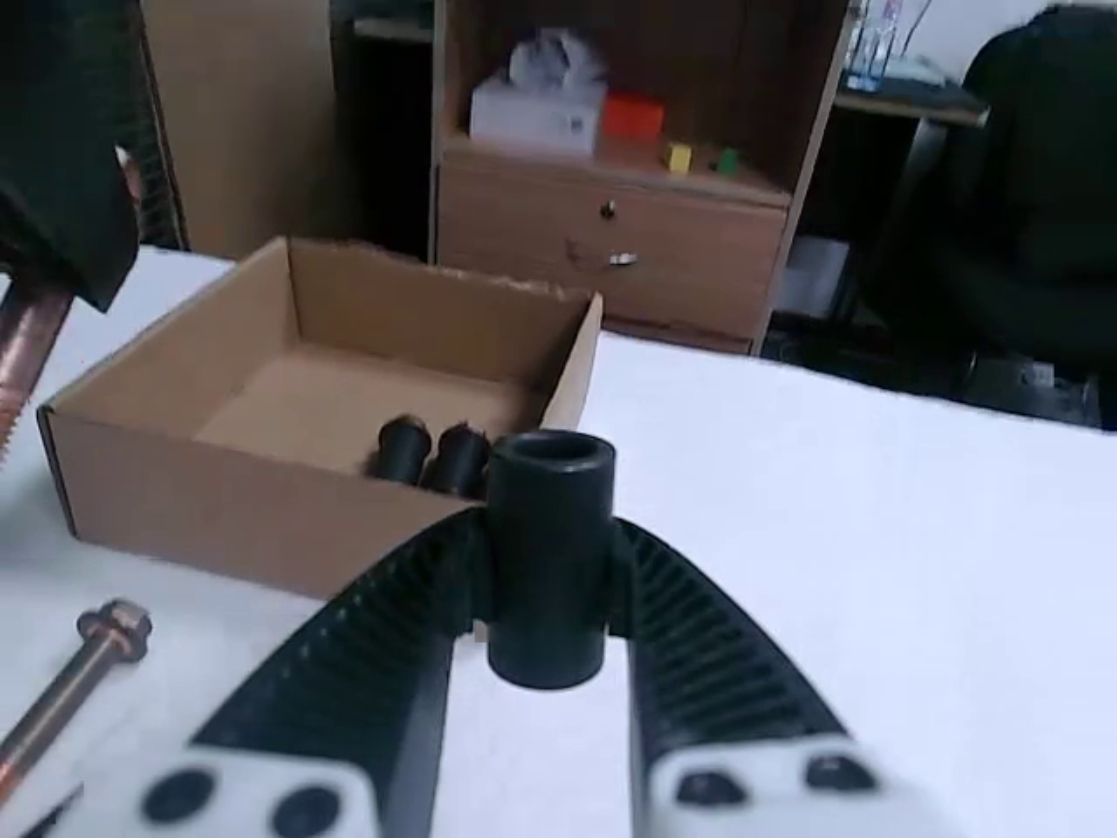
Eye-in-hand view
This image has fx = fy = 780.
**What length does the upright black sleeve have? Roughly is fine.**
around 4 cm

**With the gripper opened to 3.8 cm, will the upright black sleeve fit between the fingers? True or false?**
true

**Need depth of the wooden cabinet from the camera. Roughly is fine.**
around 114 cm

